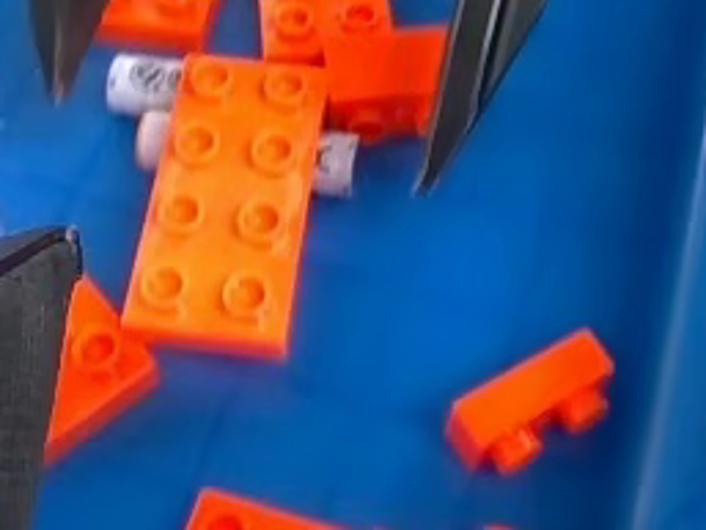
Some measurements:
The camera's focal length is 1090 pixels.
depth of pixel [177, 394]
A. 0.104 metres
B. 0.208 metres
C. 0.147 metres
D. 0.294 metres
B
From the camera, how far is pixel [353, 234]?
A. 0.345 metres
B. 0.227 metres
B
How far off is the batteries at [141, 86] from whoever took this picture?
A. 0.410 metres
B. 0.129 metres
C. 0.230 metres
C
